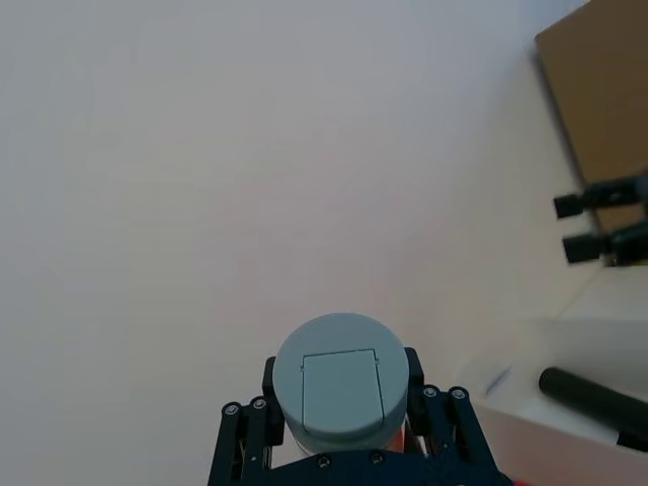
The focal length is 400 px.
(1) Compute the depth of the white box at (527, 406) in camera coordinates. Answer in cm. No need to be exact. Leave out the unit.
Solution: 57
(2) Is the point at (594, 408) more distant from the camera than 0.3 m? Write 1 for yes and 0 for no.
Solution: 1
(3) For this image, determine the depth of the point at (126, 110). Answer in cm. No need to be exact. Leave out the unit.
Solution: 44
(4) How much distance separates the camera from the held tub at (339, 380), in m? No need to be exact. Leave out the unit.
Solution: 0.15
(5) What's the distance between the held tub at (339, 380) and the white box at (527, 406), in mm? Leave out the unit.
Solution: 538
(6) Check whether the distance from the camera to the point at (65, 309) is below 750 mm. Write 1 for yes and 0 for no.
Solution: 1
